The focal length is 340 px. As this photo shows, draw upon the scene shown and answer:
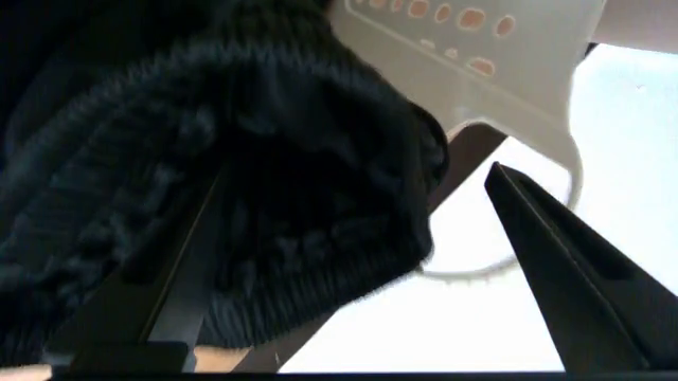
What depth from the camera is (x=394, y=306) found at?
57.6cm

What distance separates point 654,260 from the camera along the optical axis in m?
0.38

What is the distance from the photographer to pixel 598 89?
50.8 centimetres

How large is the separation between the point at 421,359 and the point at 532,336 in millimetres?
159

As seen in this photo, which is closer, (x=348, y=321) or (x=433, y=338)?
(x=433, y=338)

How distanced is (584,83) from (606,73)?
0.093 feet

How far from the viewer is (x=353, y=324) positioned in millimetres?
612

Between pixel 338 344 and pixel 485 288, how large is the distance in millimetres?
278

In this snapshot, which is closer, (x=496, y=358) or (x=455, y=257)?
(x=496, y=358)

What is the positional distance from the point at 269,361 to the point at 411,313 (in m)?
0.28

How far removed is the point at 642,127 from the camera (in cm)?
44.8

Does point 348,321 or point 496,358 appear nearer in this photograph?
point 496,358

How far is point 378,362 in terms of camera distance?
54.9cm

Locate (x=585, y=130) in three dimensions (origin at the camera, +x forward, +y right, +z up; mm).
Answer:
(495, 358, 85)

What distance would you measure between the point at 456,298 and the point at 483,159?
0.766ft

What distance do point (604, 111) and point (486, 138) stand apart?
6.36 inches

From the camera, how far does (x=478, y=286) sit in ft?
1.64

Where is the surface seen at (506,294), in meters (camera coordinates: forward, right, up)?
(0.469, 0.232, -0.144)

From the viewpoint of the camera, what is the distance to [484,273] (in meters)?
0.50

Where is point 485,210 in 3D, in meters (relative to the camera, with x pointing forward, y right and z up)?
(0.545, 0.235, -0.033)

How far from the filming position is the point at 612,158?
0.46 meters
